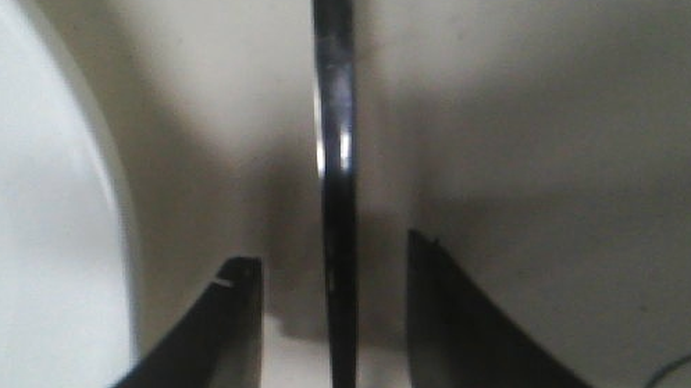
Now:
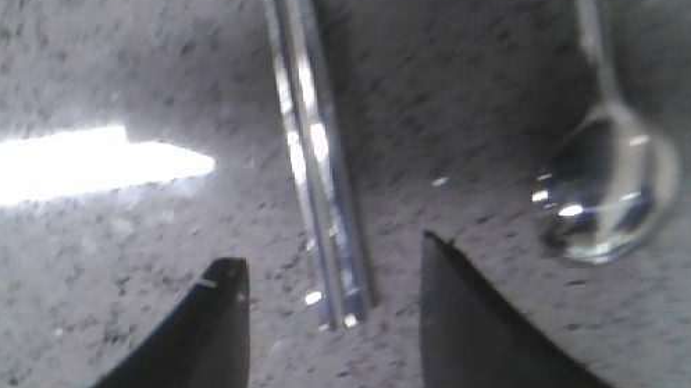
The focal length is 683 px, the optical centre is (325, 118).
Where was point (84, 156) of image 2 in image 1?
out of view
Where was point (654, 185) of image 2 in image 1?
out of view
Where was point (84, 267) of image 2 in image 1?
out of view
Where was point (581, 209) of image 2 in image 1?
out of view
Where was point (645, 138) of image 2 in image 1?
out of view
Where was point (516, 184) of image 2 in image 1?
out of view
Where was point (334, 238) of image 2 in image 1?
out of view
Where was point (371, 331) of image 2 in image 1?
out of view
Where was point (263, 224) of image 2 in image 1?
out of view
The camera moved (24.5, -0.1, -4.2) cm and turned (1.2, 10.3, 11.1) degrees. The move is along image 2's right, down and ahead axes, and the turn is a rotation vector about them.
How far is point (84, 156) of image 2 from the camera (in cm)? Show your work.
In image 1: out of view, so can't triangulate
Depth ≈ 17.9 cm
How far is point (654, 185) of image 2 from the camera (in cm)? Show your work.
In image 1: out of view, so can't triangulate
Depth ≈ 18.9 cm
